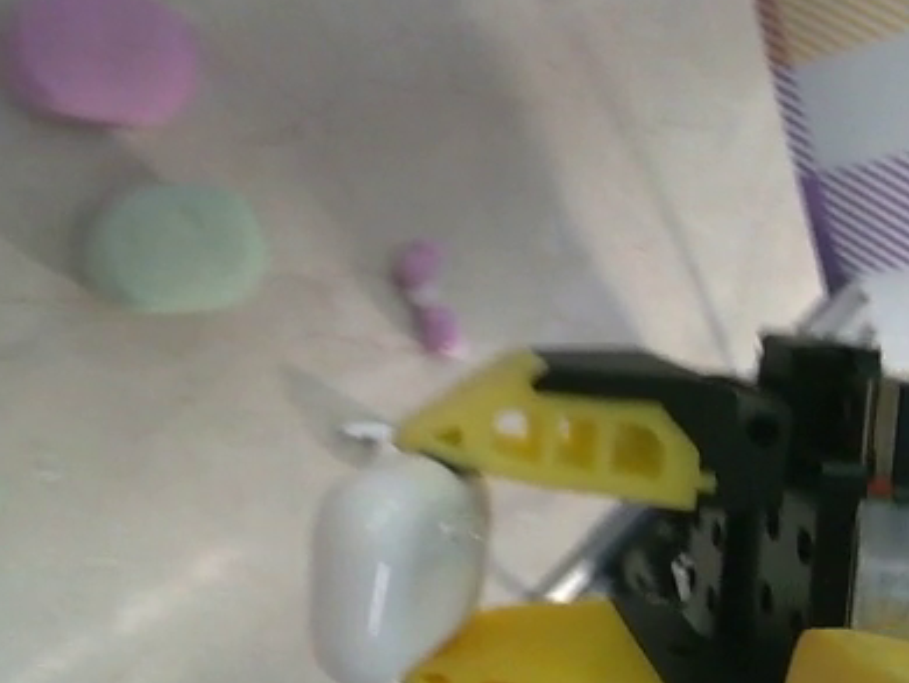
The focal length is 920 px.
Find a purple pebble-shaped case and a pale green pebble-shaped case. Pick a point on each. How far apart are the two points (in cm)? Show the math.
Purple pebble-shaped case: pixel (99, 52), depth ≈ 27.7 cm
Pale green pebble-shaped case: pixel (173, 248), depth ≈ 28.8 cm
Offset in the image plane ≈ 6.2 cm
Depth offset = 28.8 − 27.7 = 1.1 cm
Total distance = √(offset in the image plane² + depth offset²) = √(6.2² + 1.1²) = 6.3 cm
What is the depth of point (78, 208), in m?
0.295
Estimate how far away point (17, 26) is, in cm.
26.3
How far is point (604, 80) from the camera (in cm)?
50.7
